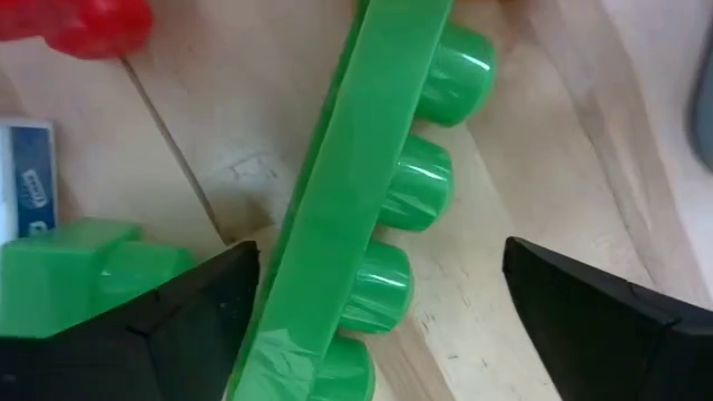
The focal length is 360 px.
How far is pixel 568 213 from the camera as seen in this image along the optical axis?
0.133 m

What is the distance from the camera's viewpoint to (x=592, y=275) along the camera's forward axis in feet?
0.259

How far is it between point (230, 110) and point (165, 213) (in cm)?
4.3

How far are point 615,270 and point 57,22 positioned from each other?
19.0cm

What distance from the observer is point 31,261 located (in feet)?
0.294

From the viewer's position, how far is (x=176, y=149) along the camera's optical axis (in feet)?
0.407

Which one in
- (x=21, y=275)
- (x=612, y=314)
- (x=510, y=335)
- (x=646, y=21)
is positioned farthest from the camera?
(x=510, y=335)

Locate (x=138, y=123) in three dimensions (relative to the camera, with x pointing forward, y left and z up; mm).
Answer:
(122, 72, 26)

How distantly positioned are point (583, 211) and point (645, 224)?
25 mm

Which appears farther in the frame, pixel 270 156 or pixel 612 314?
pixel 270 156

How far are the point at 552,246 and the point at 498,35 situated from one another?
3.12 inches

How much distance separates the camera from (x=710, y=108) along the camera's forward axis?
0.392 ft

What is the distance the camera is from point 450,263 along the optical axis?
0.453ft

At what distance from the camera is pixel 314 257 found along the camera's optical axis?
9.4 cm

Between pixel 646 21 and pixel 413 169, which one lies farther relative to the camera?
pixel 646 21

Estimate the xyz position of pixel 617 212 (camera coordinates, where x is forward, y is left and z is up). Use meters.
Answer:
(0.134, -0.098, -0.005)

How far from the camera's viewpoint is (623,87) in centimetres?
12.3
